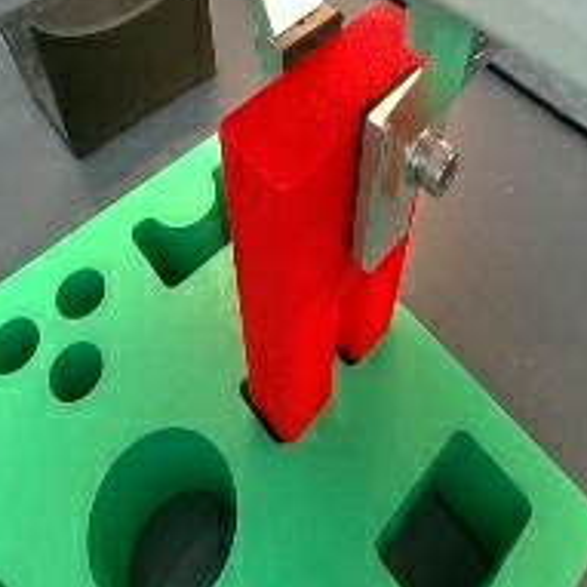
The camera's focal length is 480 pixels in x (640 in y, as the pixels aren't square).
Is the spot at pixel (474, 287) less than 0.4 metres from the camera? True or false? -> True.
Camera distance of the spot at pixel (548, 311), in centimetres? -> It's about 27.2 centimetres away.
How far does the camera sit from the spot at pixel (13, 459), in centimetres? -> It's 18.2 centimetres away.
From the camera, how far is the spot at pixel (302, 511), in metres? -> It's roughly 0.173 metres from the lens.
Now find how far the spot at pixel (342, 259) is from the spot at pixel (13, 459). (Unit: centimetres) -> approx 13.8 centimetres
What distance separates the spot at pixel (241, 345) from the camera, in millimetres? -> The camera is 206 millimetres from the spot at pixel (241, 345).
